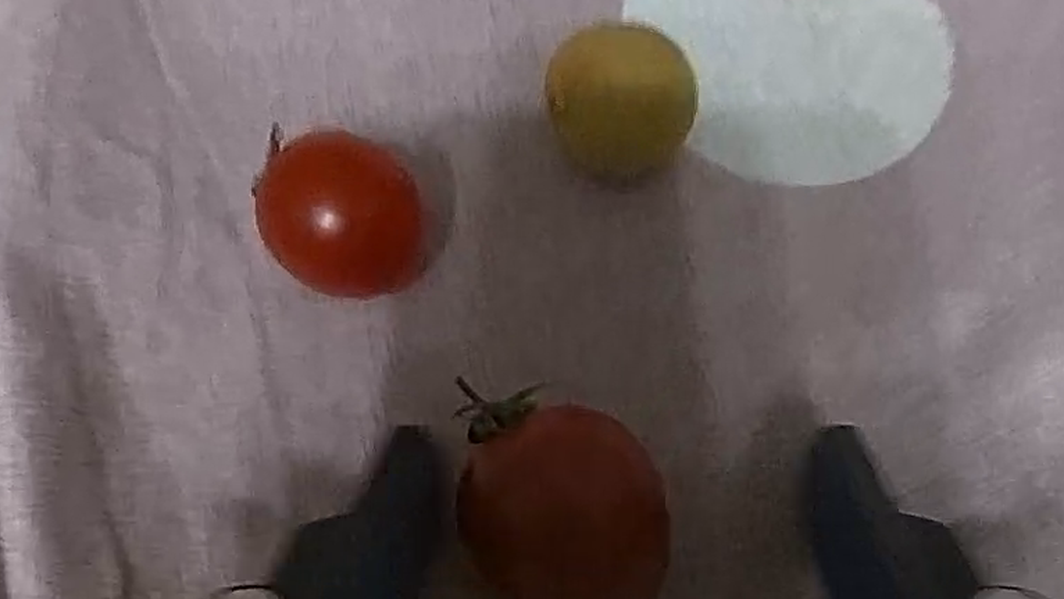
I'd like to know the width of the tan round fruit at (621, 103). Around 26 mm
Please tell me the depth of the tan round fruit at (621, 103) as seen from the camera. Around 138 mm
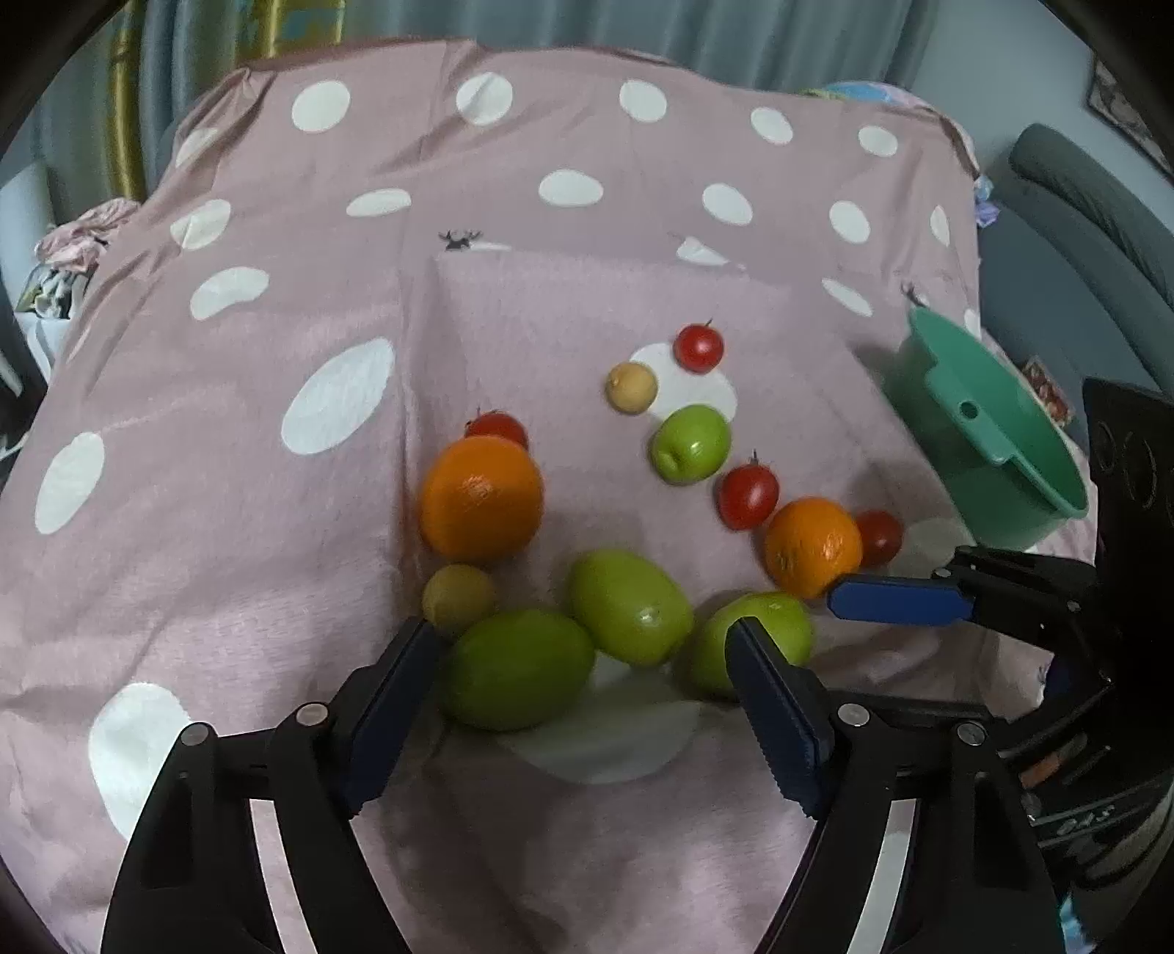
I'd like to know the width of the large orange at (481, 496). Around 43 mm
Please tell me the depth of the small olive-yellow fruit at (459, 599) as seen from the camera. Around 137 mm
